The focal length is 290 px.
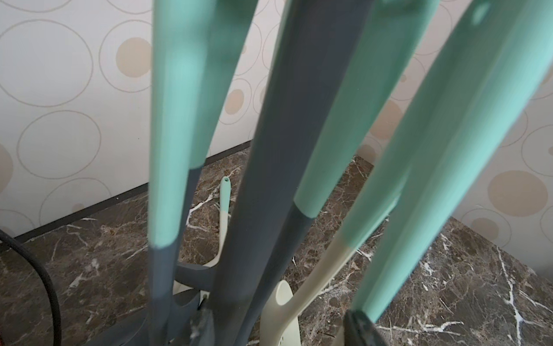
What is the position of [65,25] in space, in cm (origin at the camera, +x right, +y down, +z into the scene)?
(-25.6, -16.8, 34.6)

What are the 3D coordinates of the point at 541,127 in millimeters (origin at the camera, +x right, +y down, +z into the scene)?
(542, -88, 590)

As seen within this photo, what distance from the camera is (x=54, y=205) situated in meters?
0.454

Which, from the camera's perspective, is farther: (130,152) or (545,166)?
(545,166)

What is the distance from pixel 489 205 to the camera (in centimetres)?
70.1

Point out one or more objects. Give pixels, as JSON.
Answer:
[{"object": "kitchen utensil rack", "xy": [291, 125]}]

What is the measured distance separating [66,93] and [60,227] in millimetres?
184

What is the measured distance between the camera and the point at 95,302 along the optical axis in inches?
14.62

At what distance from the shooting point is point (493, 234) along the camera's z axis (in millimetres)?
715

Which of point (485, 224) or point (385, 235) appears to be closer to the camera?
point (385, 235)

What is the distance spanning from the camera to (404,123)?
0.082 metres

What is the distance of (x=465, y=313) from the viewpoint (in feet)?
1.634

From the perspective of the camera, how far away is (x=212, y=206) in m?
0.534

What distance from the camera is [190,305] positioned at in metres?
0.214

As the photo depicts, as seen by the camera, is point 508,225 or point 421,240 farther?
point 508,225

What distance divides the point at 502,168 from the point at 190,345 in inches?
31.10

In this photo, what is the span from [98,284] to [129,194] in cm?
16.5

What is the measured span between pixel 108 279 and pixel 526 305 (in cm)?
70.9
